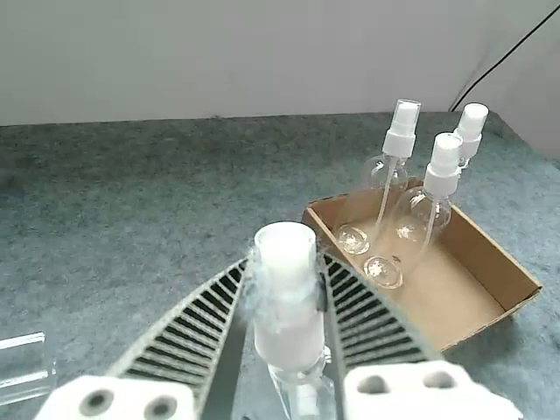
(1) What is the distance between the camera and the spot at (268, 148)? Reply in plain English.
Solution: The spot at (268, 148) appears at a camera distance of 47.4 cm.
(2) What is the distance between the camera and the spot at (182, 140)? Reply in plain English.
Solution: The spot at (182, 140) appears at a camera distance of 44.7 cm.
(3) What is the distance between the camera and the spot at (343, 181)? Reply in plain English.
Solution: The spot at (343, 181) appears at a camera distance of 46.2 cm.
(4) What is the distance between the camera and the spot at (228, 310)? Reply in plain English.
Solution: The spot at (228, 310) appears at a camera distance of 10.8 cm.
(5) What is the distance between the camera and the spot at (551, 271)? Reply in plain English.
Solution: The spot at (551, 271) appears at a camera distance of 42.8 cm.
